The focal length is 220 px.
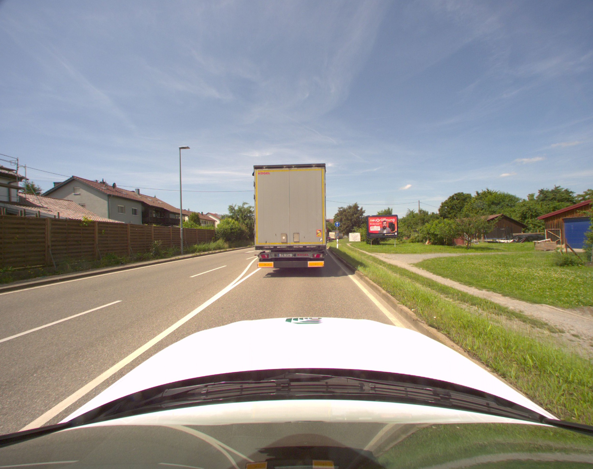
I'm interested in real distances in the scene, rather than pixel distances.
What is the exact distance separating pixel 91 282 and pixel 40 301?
241 centimetres

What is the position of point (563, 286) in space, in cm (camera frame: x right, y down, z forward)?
(825, 164, 697)

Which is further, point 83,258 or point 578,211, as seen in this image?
point 578,211

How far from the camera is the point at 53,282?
24.1 ft

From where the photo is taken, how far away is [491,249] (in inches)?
937

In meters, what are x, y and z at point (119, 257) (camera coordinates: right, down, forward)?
(-9.44, 1.27, 11.56)

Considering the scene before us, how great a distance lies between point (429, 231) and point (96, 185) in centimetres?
4806

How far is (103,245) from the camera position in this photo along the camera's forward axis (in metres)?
10.8

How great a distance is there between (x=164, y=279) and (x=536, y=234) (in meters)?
49.4

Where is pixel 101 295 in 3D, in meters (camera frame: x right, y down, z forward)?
(-5.16, 1.60, 5.74)

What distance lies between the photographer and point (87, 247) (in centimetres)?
999

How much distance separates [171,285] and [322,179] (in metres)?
5.91

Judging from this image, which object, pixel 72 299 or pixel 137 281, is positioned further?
pixel 137 281

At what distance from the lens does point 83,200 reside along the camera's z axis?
103 ft

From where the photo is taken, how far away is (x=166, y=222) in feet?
138

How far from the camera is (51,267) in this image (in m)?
8.35

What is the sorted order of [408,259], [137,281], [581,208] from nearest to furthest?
[137,281], [408,259], [581,208]

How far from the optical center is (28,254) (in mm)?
7856

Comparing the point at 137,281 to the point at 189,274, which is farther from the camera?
the point at 189,274

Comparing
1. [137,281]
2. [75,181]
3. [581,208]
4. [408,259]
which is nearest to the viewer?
[137,281]

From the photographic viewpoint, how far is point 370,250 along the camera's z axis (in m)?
24.2

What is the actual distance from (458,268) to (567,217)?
25037 millimetres

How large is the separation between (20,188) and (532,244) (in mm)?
55727
